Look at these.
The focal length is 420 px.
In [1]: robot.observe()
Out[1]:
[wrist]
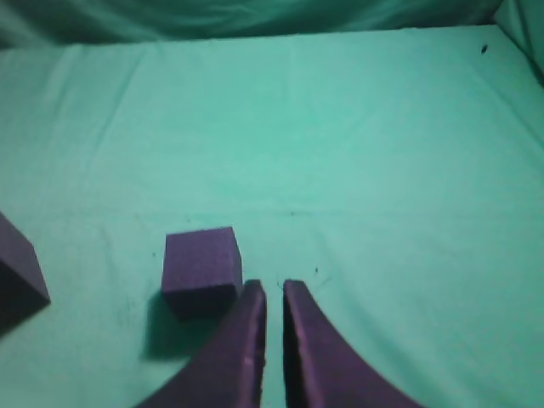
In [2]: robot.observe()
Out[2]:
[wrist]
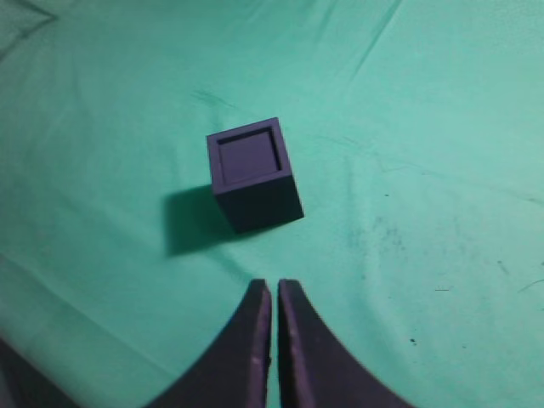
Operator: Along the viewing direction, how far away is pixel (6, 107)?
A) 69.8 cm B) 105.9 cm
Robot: A)
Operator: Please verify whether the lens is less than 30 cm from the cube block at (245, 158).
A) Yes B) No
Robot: B)
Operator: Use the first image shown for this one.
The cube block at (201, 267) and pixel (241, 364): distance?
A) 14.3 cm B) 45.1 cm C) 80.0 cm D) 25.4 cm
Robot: D)
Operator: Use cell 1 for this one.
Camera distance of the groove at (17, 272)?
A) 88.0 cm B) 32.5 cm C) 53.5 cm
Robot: B)
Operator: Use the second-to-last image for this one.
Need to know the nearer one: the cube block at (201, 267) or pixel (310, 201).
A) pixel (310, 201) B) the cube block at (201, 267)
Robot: B)
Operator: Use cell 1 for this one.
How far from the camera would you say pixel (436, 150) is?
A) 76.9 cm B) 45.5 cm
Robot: B)
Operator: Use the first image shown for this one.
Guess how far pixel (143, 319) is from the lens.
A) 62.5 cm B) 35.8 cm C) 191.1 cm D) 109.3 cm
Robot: B)
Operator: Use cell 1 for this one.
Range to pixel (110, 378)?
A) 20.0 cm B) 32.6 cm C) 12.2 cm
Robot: B)
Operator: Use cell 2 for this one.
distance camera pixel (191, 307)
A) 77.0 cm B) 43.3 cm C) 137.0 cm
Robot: B)
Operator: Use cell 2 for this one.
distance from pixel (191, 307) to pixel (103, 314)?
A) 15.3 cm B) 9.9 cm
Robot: B)
